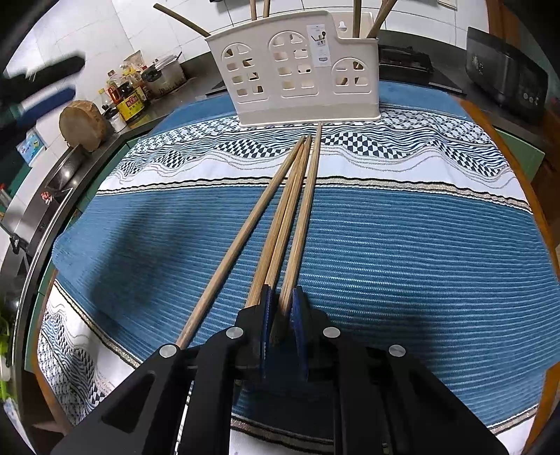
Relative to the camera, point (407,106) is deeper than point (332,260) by four inches.
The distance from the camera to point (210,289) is six inches.
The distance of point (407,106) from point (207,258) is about thirteen inches.
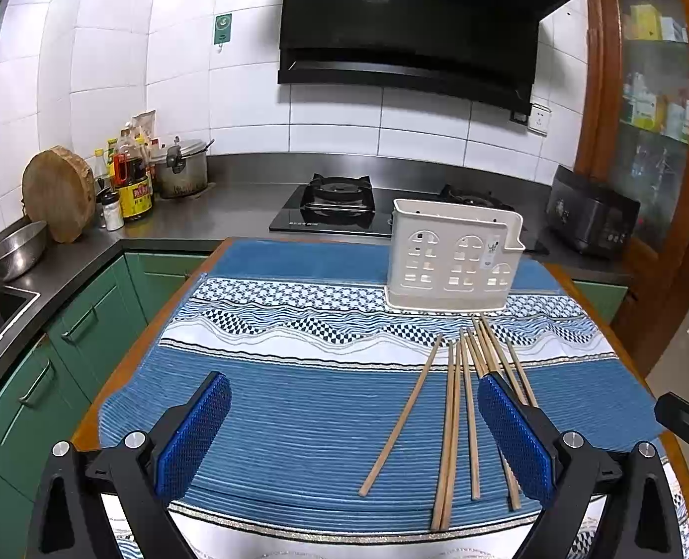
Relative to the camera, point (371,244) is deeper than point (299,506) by seventeen inches.
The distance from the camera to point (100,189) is twenty-seven inches.
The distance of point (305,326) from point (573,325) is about seventeen inches.
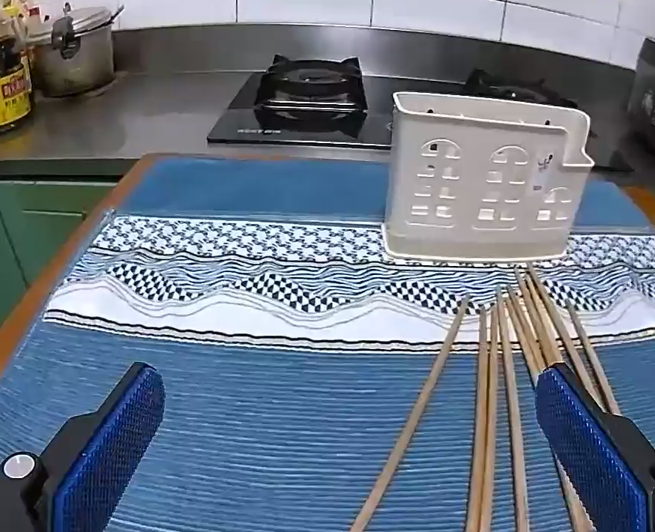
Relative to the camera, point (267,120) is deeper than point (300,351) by seventeen inches.
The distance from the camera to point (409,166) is fifteen inches.
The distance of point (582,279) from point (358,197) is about ten inches.
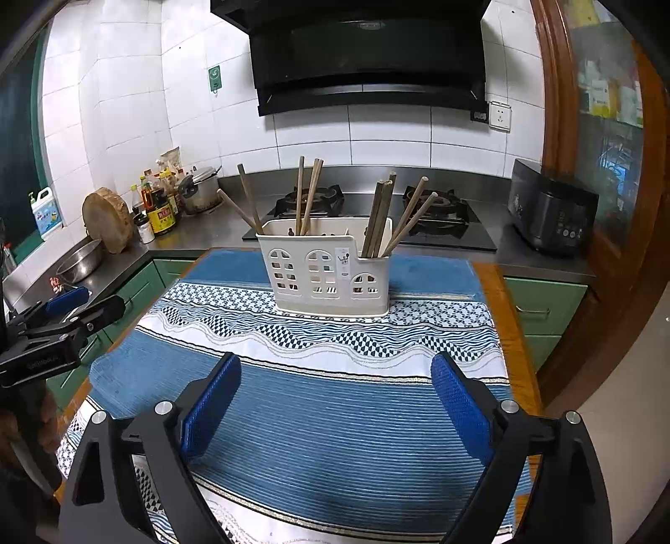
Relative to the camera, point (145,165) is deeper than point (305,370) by twenty-four inches.
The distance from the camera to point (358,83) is twenty-nine inches.
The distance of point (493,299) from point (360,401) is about thirteen inches.
